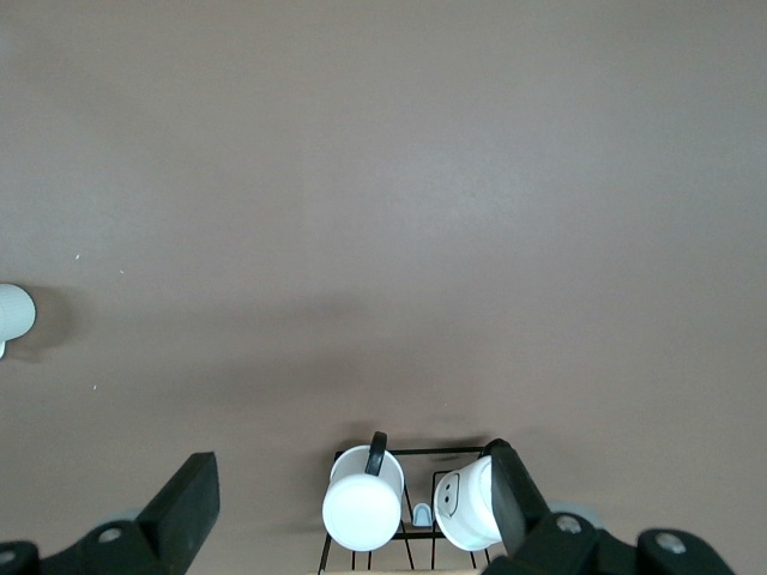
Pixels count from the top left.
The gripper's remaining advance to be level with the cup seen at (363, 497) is 31.7 centimetres.
